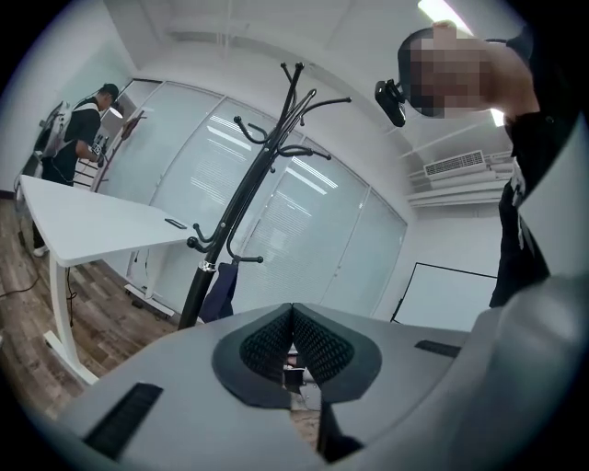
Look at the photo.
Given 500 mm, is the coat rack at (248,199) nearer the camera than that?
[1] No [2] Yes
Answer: [2] Yes
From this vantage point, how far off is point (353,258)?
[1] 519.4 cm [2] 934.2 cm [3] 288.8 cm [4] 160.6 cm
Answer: [4] 160.6 cm
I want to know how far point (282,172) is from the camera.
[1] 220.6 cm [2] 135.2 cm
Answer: [2] 135.2 cm
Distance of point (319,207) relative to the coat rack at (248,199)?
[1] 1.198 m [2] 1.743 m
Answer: [1] 1.198 m
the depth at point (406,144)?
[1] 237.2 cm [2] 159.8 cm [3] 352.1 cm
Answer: [2] 159.8 cm
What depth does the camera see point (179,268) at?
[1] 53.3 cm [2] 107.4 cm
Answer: [2] 107.4 cm
